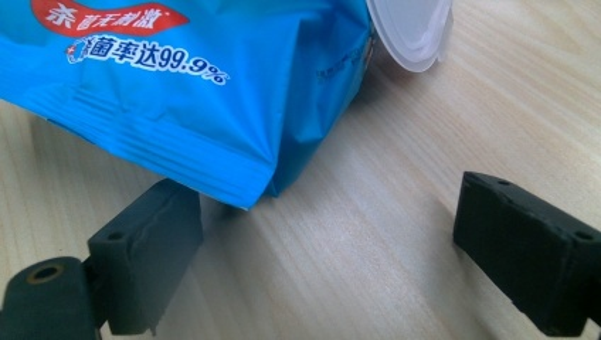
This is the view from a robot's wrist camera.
Depth estimate for pixel (20, 197), please. Report lengths in millimeters. Tell me briefly.
The distance between the lens and pixel (20, 197) is 109 millimeters.
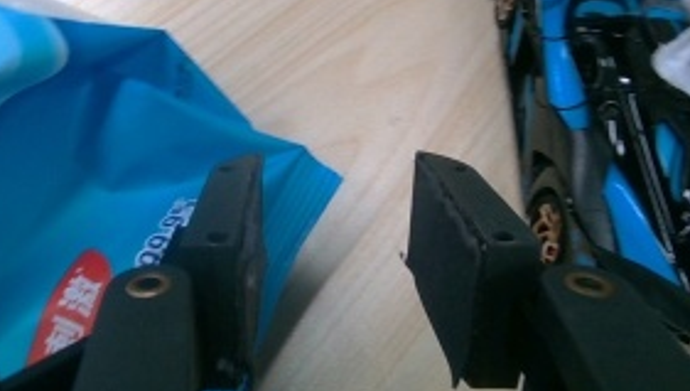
Depth estimate for pixel (661, 252), please. Report lengths in millimeters. Tell me briefly.
The distance between the lens and pixel (661, 252) is 128 millimeters.
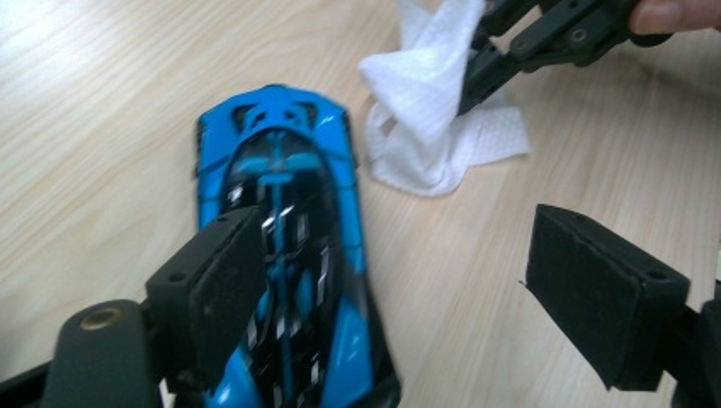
Depth estimate for pixel (645, 124), please. Report lengths in millimeters. Tell me briefly.
The distance between the lens and pixel (645, 124) is 213 millimeters.
